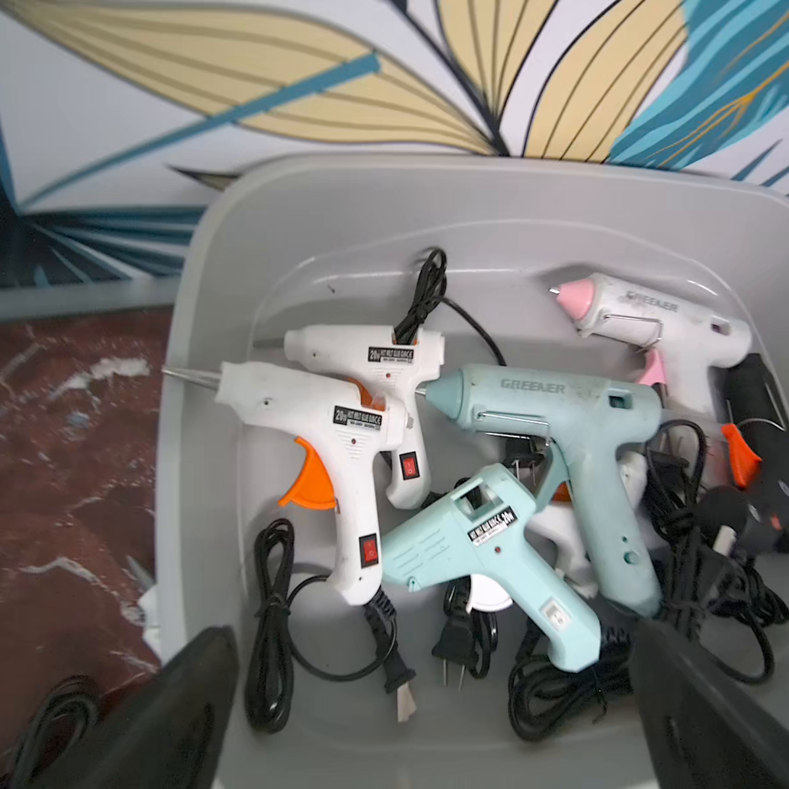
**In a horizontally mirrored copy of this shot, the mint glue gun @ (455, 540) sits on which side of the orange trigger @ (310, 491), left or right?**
Left

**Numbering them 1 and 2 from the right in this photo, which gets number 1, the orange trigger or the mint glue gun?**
The mint glue gun

